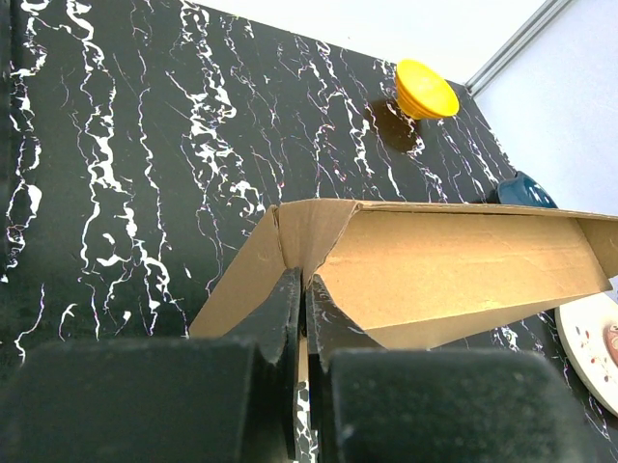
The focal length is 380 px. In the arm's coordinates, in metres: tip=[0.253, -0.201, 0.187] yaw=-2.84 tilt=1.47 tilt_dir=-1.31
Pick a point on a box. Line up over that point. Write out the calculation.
Box: pixel (428, 275)
Going straight down, the gripper lands at: (200, 379)
Error right in the picture ≈ 0.069 m
Error up in the picture ≈ 0.021 m
Picture right, in the arm's axes = (cos(yaw), sin(yaw)) = (cos(-2.84), sin(-2.84)) = (-0.955, -0.297)
Picture up, in the arm's axes = (-sin(yaw), cos(yaw)) = (0.297, -0.955)
Move = error right × picture right + error up × picture up = 0.069 × (-0.955, -0.297) + 0.021 × (0.297, -0.955) = (-0.060, -0.041) m
Target = tip + move = (0.253, -0.201) + (-0.060, -0.041) = (0.193, -0.242) m
Length of the move = √((-0.060)² + (-0.041)²) = 0.073 m
Lined up before the move (within 0.02 m)? 0.073 ≥ 0.02, so no
